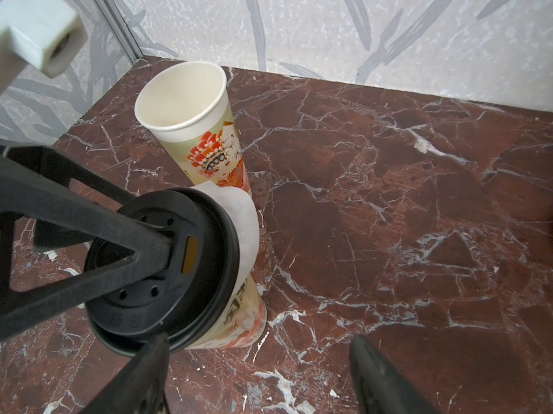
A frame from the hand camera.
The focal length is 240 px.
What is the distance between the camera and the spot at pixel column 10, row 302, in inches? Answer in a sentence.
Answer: Along the camera's viewing axis, the spot at pixel column 10, row 302 is 3.3 in out.
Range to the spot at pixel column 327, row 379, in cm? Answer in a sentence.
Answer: The depth of the spot at pixel column 327, row 379 is 24.3 cm.
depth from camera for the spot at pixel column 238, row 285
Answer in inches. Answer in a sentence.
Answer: The camera is separated from the spot at pixel column 238, row 285 by 5.4 in.
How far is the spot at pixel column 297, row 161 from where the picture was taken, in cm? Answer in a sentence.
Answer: Measured from the camera, the spot at pixel column 297, row 161 is 37.8 cm away.
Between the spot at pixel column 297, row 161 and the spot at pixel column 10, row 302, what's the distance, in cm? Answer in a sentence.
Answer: Going straight from the spot at pixel column 297, row 161 to the spot at pixel column 10, row 302 covers 33.6 cm.
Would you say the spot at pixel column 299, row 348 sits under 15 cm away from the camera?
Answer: No.
